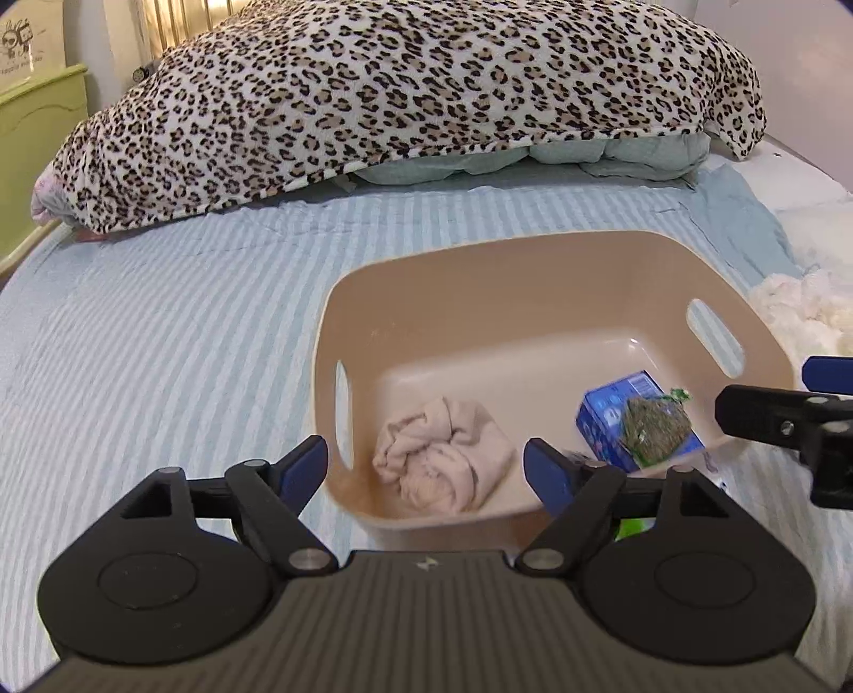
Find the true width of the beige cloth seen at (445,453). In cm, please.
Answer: 7.9 centimeters
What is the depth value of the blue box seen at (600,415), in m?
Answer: 0.268 meters
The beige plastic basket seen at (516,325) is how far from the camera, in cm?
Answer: 34.8 centimeters
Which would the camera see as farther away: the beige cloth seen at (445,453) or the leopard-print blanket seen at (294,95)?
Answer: The leopard-print blanket
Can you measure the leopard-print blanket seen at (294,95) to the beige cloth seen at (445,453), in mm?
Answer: 540 millimeters
